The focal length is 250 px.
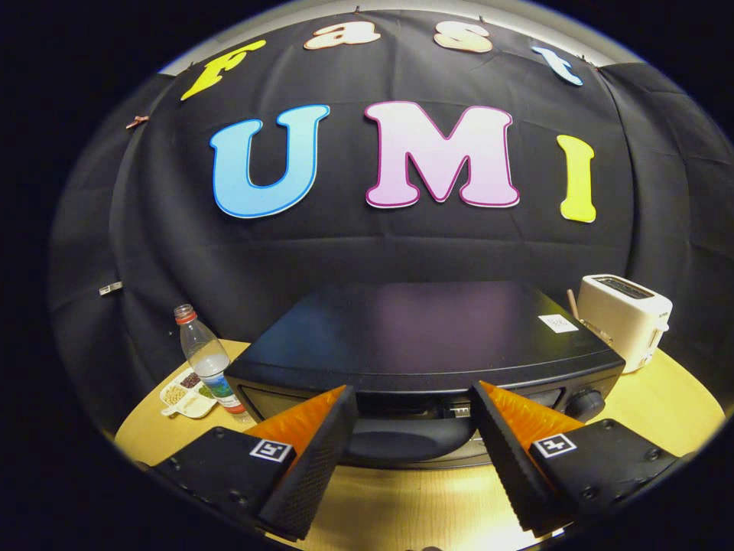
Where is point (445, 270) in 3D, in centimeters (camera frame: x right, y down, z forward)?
(17.6, -1.4, 54.6)

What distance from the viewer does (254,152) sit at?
0.482 metres

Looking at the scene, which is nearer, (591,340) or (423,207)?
(591,340)

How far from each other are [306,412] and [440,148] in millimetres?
574

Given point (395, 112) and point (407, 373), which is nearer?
point (407, 373)

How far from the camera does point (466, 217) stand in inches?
20.17

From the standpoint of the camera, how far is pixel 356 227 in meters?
0.528

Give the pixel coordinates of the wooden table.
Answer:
(667, 405)

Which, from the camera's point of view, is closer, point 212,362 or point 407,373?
point 407,373

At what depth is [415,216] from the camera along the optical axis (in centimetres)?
51.7

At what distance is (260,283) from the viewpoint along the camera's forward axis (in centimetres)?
56.3

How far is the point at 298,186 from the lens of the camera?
50.4cm

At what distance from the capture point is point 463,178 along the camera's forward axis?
48.9 cm

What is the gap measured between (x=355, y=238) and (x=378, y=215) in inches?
2.87

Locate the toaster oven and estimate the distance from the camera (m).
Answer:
[423,337], 0.186 m

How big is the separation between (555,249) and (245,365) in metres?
0.701

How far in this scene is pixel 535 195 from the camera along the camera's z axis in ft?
1.595

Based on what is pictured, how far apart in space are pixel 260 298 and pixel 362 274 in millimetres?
260

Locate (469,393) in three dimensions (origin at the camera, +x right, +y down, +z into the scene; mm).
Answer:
(57, 80, 122)
